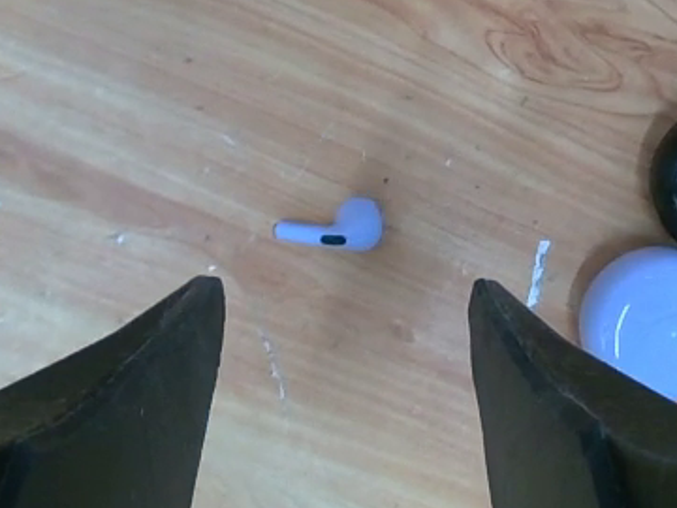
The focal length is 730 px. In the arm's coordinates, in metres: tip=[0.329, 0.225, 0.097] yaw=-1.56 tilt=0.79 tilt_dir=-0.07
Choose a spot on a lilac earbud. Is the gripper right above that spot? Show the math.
Lilac earbud: at (354, 232)
Spot straight below the gripper: (336, 250)
Offset right in the picture: about 0.005 m
Offset up in the picture: about 0.005 m
Picture right, in the arm's axes = (cos(yaw), sin(yaw)) = (cos(-1.56), sin(-1.56)) = (0.011, -1.000)
Picture up, in the arm's axes = (-sin(yaw), cos(yaw)) = (1.000, 0.011)
Move = offset right * picture right + offset up * picture up = 0.005 * (0.011, -1.000) + 0.005 * (1.000, 0.011) = (0.005, -0.005) m
Target = tip + move = (0.329, 0.225) + (0.005, -0.005) = (0.334, 0.220) m
Distance to move = sqrt(0.005^2 + (-0.005)^2) = 0.007 m
Lined up (within 0.02 m)? 0.007 < 0.02, so yes
